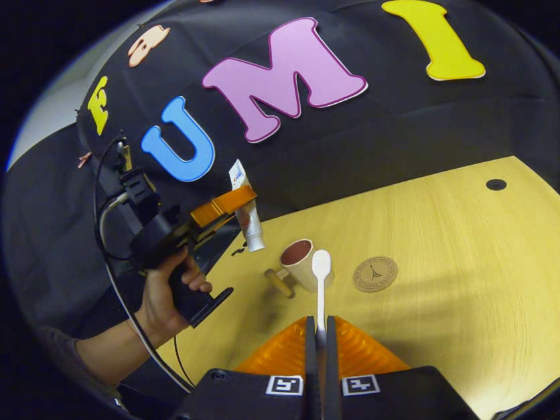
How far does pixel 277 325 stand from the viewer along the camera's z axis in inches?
15.26

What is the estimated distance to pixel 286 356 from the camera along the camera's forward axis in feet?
0.271

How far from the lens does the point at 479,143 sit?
36.8cm

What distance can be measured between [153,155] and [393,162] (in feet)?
2.842

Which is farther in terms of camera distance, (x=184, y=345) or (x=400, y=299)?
(x=184, y=345)

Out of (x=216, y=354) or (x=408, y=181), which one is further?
(x=408, y=181)

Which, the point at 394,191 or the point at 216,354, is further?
the point at 394,191

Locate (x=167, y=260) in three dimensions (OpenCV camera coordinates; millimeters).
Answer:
(-136, 64, 225)

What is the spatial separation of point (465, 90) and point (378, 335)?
639mm

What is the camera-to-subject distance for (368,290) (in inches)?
13.14

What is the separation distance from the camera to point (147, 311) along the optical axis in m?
0.198

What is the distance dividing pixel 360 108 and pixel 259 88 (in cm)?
27.1

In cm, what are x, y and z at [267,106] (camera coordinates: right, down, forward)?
(-4.4, -32.1, 53.0)

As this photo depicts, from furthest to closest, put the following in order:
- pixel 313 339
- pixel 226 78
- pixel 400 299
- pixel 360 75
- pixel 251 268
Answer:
pixel 251 268 > pixel 226 78 > pixel 360 75 > pixel 400 299 > pixel 313 339

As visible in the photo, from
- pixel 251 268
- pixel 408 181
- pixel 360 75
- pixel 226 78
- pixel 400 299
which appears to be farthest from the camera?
pixel 251 268

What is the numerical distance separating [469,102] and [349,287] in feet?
1.951

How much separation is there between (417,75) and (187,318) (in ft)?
2.271

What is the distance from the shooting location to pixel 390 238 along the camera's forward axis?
1.368ft

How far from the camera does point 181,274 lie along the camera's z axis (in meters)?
0.251

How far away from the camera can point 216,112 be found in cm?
57.3

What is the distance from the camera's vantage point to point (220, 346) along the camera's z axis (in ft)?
1.384

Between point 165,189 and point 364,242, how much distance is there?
853 mm

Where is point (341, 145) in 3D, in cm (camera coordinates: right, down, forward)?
(16.6, -20.8, 55.6)
